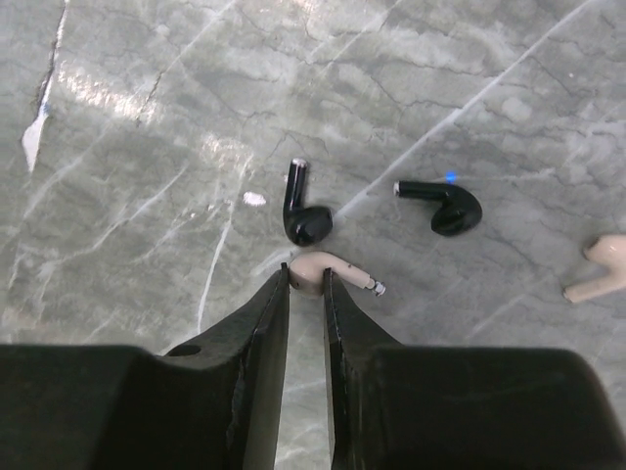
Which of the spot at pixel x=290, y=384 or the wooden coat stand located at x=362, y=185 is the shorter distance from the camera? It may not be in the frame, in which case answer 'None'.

None

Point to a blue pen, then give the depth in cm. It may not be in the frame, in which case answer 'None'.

None

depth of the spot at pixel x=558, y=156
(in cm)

13.5

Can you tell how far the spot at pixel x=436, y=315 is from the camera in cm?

16.0

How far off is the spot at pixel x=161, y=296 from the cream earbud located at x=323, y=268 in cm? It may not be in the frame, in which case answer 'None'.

7.4

